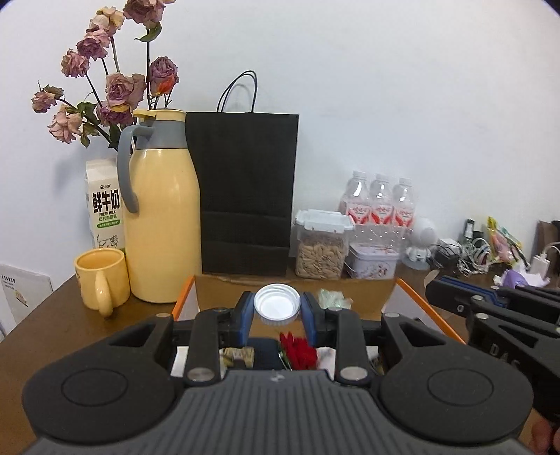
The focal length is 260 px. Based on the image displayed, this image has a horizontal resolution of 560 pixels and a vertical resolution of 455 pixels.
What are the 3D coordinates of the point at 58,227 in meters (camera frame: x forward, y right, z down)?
(0.609, -0.692, -0.021)

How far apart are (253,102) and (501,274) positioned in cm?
84.2

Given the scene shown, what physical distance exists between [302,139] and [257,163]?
0.530ft

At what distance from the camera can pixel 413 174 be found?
623 millimetres

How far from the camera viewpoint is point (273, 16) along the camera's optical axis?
19.04 inches

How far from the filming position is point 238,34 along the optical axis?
49.7cm

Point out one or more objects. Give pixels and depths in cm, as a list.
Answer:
- yellow flask (161, 217): 36.8 cm
- tin (372, 260): 53.5 cm
- small tan packet (239, 355): 25.1 cm
- open cardboard box (224, 290): 37.5 cm
- white lid (277, 304): 14.2 cm
- yellow mug (101, 280): 31.9 cm

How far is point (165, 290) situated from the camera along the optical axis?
15.60 inches

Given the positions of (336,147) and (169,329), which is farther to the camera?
(336,147)

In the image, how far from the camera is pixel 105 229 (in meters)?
0.445

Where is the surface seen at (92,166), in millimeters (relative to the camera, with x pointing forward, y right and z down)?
(417, -375, -136)

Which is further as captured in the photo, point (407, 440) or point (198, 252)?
point (198, 252)

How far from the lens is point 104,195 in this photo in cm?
42.9

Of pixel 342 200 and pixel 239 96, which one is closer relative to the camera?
pixel 239 96

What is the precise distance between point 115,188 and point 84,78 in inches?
16.62

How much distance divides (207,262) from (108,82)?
0.418 metres

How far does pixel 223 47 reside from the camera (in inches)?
19.94

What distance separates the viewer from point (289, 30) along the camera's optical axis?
0.500m
